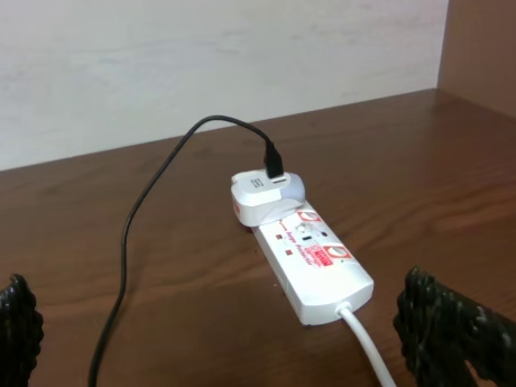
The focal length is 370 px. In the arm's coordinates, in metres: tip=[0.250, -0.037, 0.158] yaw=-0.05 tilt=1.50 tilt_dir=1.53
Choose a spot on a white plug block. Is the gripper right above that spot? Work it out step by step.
White plug block: at (325, 282)
Going straight down, the gripper lands: below the image
Error right in the image ≈ 0.069 m
Error up in the image ≈ 0.144 m
Image right, in the arm's axes = (cos(yaw), sin(yaw)) = (cos(-0.05), sin(-0.05)) = (0.999, -0.050)
Image up, in the arm's axes = (-sin(yaw), cos(yaw)) = (0.050, 0.999)
Move = error right × image right + error up × image up = 0.069 × (0.999, -0.050) + 0.144 × (0.050, 0.999) = (0.076, 0.140) m
Goal = tip + move = (0.250, -0.037) + (0.076, 0.140) = (0.326, 0.103) m
Distance to move = √(0.076² + 0.140²) = 0.159 m
Lined up (within 0.02 m)? 0.159 ≥ 0.02, so no
